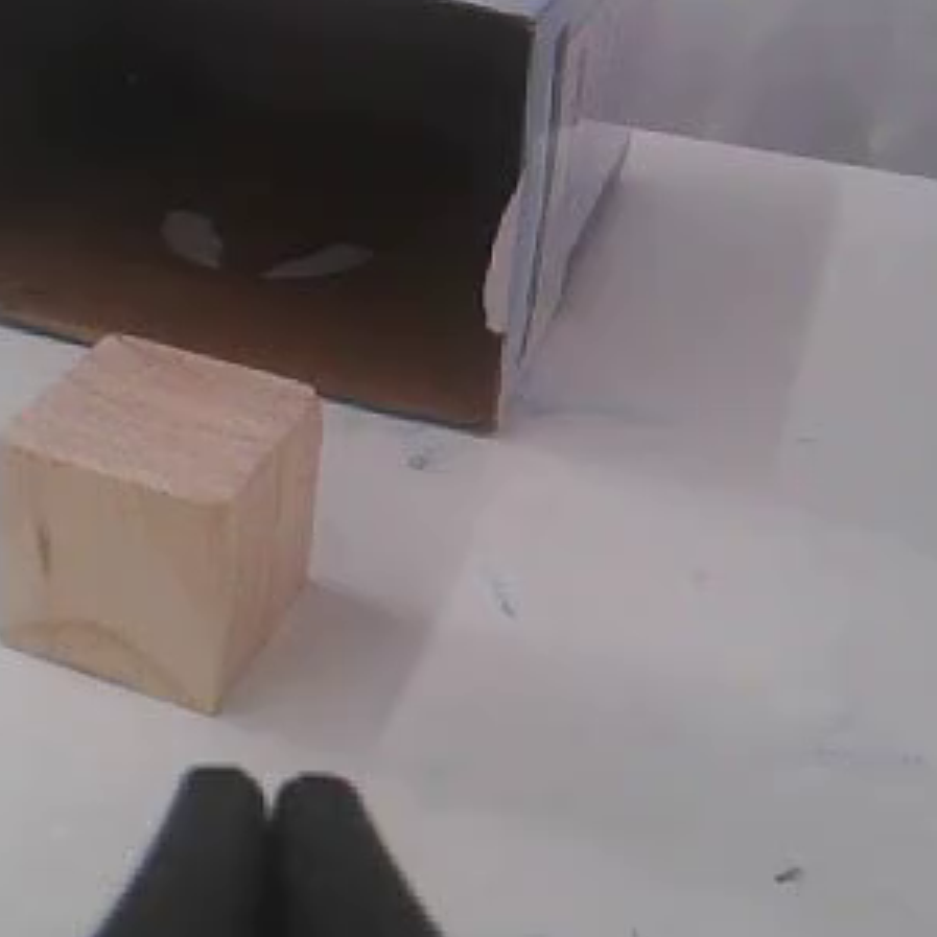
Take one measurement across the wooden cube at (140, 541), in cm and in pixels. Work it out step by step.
True size ≈ 8.1 cm
Edge pixels: (102, 675), (193, 356)
Apparent size = √((193 − 102)² + (675 − 356)²) = 332 px
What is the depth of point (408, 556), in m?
0.418
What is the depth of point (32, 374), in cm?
48.7
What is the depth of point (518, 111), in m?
0.413
